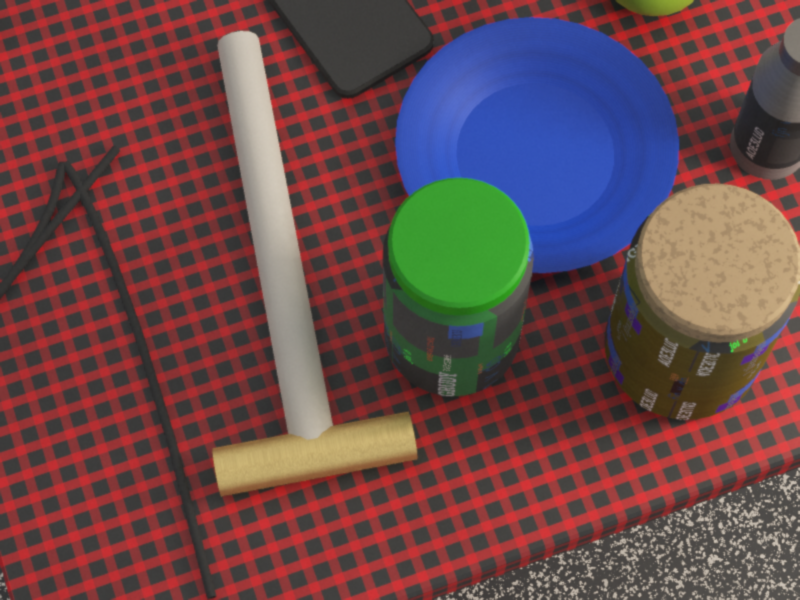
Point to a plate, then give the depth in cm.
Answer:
[545,133], 111.0 cm

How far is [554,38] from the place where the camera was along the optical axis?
1.120m

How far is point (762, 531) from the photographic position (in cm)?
184.5

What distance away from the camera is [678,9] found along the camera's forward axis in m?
1.118

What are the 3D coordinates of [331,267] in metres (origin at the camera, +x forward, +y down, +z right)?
(1.083, -0.019, -0.040)

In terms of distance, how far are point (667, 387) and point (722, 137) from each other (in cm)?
19.0

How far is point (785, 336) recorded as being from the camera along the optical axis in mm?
1068

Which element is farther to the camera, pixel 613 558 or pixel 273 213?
pixel 613 558

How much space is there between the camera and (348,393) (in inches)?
41.55

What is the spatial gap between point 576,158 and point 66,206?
30.2 cm

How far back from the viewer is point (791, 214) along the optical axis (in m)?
1.096

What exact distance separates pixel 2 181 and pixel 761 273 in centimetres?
45.4

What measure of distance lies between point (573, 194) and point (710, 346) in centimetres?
18.7

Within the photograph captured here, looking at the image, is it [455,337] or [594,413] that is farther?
[594,413]

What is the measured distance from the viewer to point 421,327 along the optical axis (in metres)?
0.959

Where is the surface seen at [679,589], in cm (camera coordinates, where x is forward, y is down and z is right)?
(182.4, 28.4, 27.4)

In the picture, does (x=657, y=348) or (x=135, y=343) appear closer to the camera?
(x=657, y=348)

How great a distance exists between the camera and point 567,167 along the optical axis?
1102 mm
